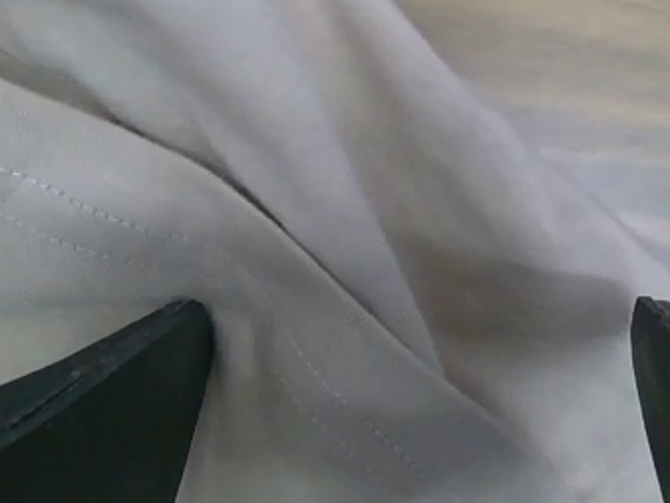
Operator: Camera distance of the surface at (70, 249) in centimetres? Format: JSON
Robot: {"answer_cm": 14.3}
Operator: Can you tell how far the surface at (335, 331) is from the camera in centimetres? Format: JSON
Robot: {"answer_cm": 14.7}
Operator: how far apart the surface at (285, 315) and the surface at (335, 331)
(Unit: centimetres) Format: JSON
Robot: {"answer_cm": 1.0}
